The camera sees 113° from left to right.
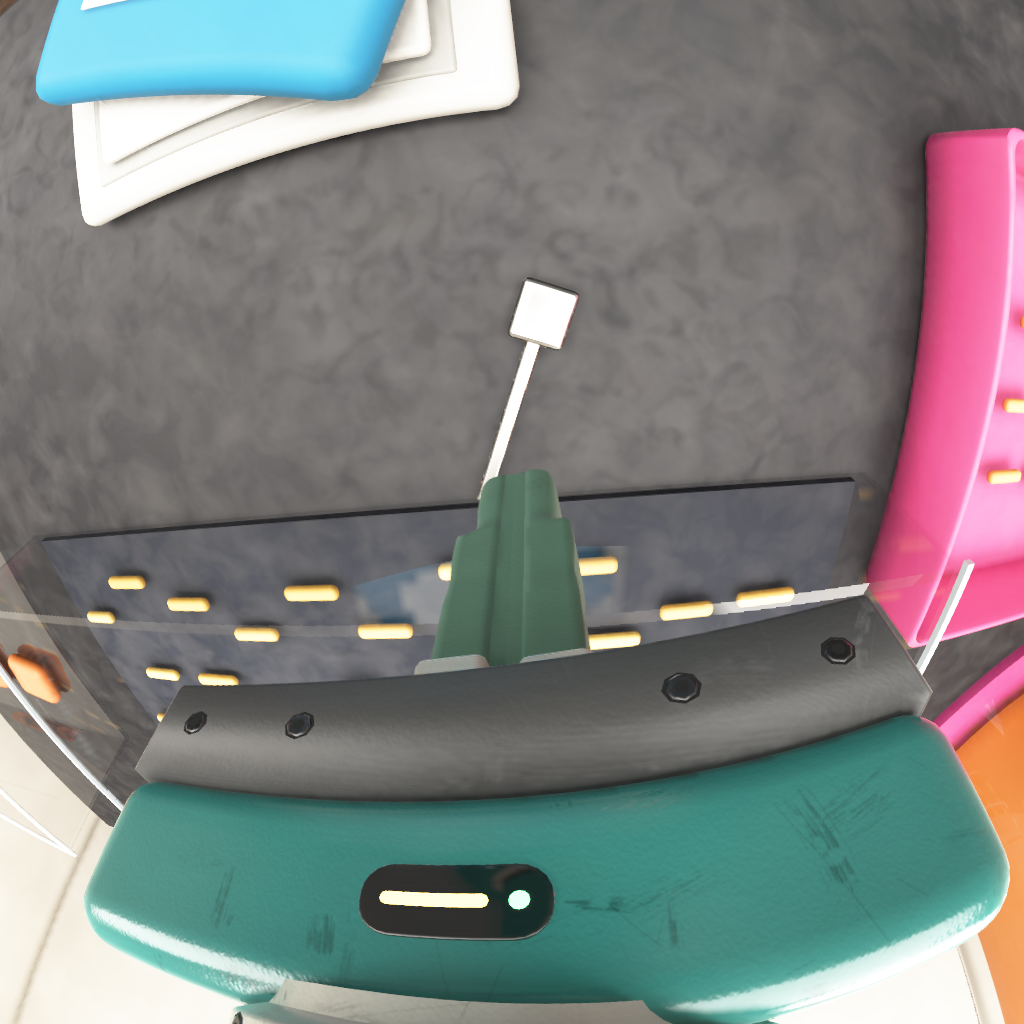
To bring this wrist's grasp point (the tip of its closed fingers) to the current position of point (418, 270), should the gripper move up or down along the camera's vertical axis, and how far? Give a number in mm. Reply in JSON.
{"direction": "up", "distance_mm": 147}

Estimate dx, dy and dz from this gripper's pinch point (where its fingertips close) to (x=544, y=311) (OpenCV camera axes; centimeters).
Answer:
(1.7, -12.0, 14.8)

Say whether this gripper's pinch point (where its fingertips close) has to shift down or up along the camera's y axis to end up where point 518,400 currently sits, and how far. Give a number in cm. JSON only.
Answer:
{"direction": "up", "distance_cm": 7.0}

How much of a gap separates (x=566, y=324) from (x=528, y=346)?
0.028m

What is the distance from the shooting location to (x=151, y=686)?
513mm

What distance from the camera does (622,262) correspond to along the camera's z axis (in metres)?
0.290

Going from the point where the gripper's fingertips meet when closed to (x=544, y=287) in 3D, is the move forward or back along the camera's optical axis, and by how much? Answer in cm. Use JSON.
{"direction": "forward", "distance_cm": 14.0}

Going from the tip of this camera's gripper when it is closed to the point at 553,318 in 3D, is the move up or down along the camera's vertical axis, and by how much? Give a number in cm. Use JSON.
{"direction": "up", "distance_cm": 11.6}

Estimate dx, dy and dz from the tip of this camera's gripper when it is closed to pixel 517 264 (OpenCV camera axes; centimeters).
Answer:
(0.0, -14.9, 14.0)

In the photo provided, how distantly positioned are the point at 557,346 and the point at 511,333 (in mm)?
30

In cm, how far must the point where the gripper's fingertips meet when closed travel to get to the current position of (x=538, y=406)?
20.0

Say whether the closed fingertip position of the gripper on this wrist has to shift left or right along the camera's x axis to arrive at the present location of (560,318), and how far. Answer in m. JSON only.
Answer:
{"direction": "right", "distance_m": 0.027}

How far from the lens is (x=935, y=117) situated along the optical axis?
0.205 meters

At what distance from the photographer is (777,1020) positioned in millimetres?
781

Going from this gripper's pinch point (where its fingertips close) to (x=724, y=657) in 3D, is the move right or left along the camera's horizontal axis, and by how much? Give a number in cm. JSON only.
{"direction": "right", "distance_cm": 2.3}

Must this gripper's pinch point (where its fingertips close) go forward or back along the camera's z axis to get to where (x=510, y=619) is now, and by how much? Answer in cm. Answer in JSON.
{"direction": "back", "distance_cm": 5.9}

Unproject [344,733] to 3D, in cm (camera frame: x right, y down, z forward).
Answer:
(-2.2, 2.9, 6.1)

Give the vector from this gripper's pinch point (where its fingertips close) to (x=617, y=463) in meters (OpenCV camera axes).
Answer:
(0.071, -0.031, 0.207)

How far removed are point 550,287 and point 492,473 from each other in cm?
13.3

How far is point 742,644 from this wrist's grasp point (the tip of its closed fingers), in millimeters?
99
